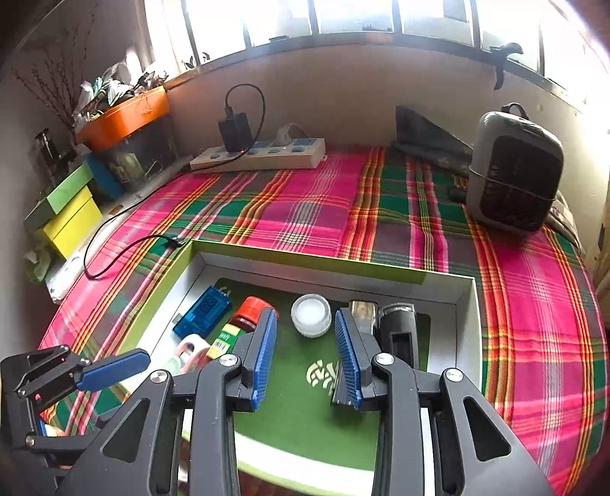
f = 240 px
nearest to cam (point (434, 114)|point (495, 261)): point (495, 261)
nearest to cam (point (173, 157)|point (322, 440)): point (322, 440)
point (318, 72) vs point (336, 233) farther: point (318, 72)
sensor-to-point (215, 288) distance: 20.6 centimeters
